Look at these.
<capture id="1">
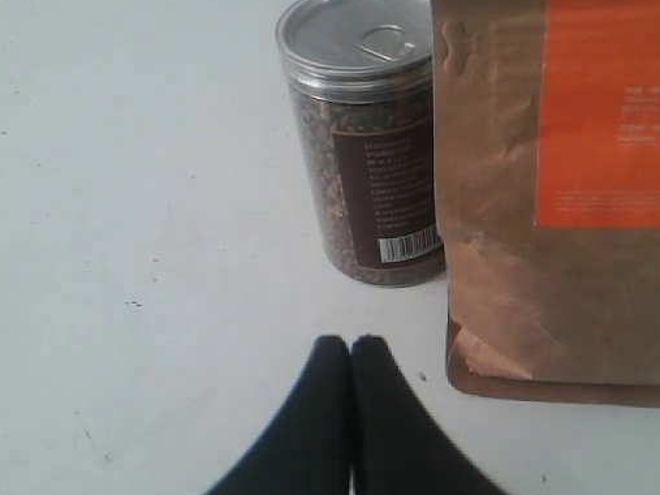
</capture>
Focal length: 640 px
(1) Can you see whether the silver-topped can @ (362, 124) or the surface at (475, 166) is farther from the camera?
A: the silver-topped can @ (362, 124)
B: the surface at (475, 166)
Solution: A
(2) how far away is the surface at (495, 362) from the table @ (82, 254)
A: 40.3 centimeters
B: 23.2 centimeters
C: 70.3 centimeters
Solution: B
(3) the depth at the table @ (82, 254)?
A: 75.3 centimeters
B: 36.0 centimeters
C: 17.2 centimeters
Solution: B
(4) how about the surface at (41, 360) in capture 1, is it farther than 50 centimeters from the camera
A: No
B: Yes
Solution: A
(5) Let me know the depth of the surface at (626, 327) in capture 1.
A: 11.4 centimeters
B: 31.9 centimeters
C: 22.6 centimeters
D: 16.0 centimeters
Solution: C
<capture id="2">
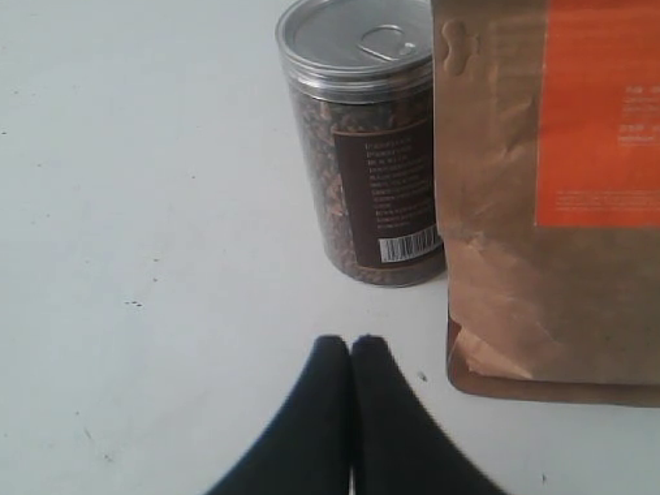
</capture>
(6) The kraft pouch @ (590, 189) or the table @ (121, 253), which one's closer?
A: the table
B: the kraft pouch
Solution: B
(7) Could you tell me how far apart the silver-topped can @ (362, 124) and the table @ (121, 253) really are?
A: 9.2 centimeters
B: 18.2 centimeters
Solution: B
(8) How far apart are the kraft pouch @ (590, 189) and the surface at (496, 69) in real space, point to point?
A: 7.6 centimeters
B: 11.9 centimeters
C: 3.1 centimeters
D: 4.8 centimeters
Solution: D
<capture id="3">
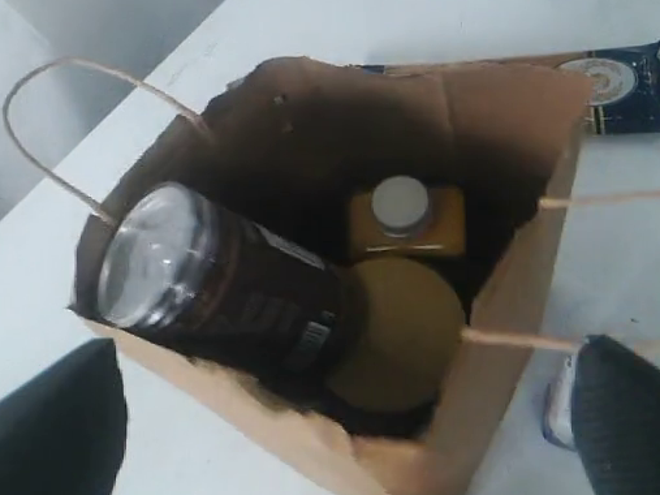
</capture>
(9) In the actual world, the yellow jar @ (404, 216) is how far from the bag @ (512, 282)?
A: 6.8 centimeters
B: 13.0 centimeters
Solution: B
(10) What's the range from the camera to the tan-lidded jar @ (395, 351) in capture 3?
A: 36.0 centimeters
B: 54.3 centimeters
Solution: A
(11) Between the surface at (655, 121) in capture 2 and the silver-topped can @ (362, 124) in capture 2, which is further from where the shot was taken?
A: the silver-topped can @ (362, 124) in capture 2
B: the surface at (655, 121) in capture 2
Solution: A
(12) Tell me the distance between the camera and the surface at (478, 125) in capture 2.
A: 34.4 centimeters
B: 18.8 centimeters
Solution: B
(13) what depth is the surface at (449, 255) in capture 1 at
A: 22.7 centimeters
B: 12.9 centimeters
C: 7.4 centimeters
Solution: A
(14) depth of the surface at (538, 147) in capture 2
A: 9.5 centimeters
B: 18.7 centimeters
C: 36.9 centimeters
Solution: B
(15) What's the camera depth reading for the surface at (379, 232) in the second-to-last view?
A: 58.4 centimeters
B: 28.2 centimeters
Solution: B
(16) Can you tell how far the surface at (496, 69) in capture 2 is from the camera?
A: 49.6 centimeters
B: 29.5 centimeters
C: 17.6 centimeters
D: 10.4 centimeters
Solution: C
